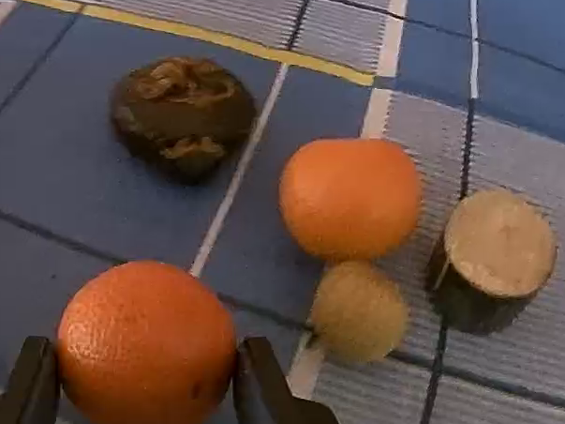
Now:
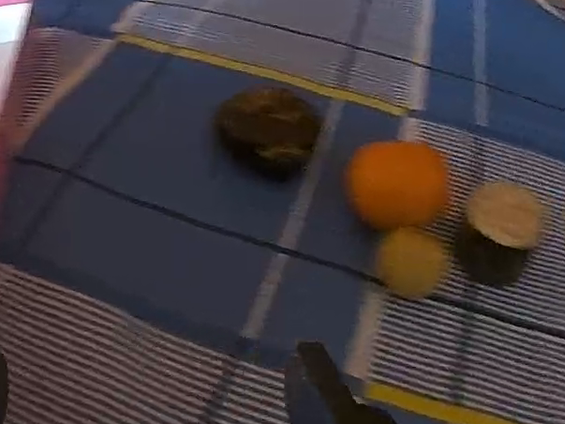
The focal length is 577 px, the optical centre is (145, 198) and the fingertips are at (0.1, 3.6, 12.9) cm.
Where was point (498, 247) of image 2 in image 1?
[481, 294]
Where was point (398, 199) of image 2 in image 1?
[348, 221]
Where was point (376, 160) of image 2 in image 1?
[321, 165]
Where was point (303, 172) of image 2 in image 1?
[228, 172]
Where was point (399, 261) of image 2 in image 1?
[346, 309]
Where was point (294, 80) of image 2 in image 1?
[229, 40]
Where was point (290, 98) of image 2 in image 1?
[212, 71]
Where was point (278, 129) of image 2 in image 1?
[188, 119]
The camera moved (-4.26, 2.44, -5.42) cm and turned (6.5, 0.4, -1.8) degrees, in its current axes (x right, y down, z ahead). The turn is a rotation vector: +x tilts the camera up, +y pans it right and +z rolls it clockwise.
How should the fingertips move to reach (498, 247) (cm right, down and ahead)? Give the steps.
In image 1: (481, 294)
Lens distortion: large, but it mostly cancels out here
Corrected for the turn = (481, 294) rotated by (-6.5, -0.4, 1.8) degrees = (480, 373)
Disparity in y = 373 - 247 = 126 px
Pixels from centre = 373 - 198 = 175 px
Depth = (focal length * move down - pixels from centre * move ahead) / disparity = (577 * 2.44 - 175 * (-5.42)) / 126 = (1407.88 - (-948.5)) / 126 = 2356.38 / 126 = 18.7 cm
Right of the camera ~ 13.3 cm
Down from the camera ~ 1.8 cm
From the fingertips = (right, down, depth) - fingertips = (13.3, 1.8, 18.7) - (0.1, 3.6, 12.9) = (13.2, -1.8, 5.8) cm
If I closed now, would that point be between the fingertips? no
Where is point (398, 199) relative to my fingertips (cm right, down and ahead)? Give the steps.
In image 1: (348, 221)
Lens distortion: large, but it mostly cancels out here
Corrected for the turn = (348, 221) rotated by (-6.5, -0.4, 1.8) degrees = (344, 293)
Disparity in y = 293 - 199 = 94 px
Pixels from centre = 293 - 198 = 95 px
Depth = (focal length * move down - pixels from centre * move ahead) / disparity = (577 * 2.44 - 95 * (-5.42)) / 94 = (1407.88 - (-514.9)) / 94 = 1922.78 / 94 = 20.5 cm
Right of the camera ~ 9.6 cm
Down from the camera ~ 0.0 cm
From the fingertips = (right, down, depth) - fingertips = (9.6, 0.0, 20.5) - (0.1, 3.6, 12.9) = (9.5, -3.6, 7.6) cm
If I closed now, would that point be between the fingertips? no
